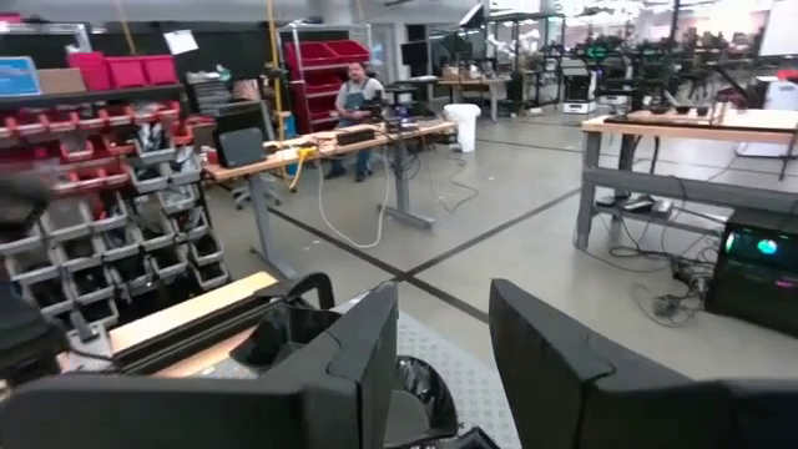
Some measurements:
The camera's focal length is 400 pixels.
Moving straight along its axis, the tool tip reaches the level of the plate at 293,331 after 10.0 in.
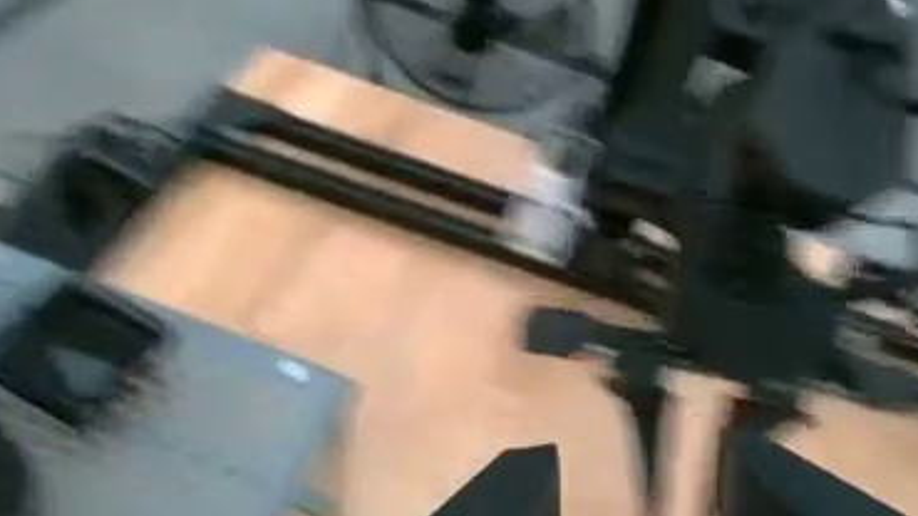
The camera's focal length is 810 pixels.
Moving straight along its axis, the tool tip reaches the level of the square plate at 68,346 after 10.0 in.
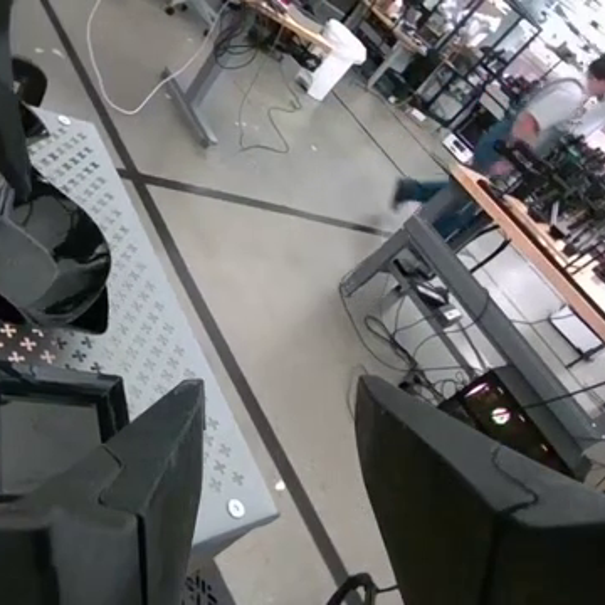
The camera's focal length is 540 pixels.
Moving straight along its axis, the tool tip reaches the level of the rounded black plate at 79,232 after 7.0 in.
